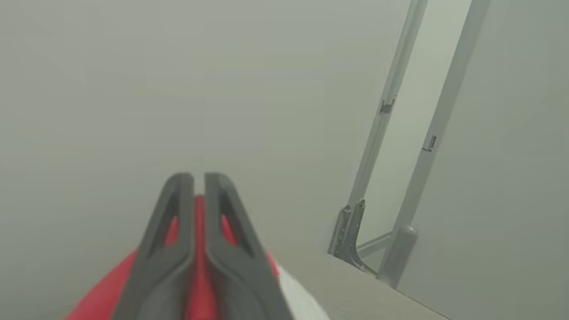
Query: Camera-to-spot at (284, 221) range (inches)? Number only.
Result: 40.7
Query: From where the camera is, is the spot at (336, 150) the more distant one compared to the spot at (258, 134)? True or false?
Result: true
Query: Distance between the spot at (284, 221) and the spot at (258, 134) please
In inches, please. Number only.
Result: 9.8
Query: How far is the spot at (384, 96) from where the picture was taken (inches)? Number only.
Result: 44.3
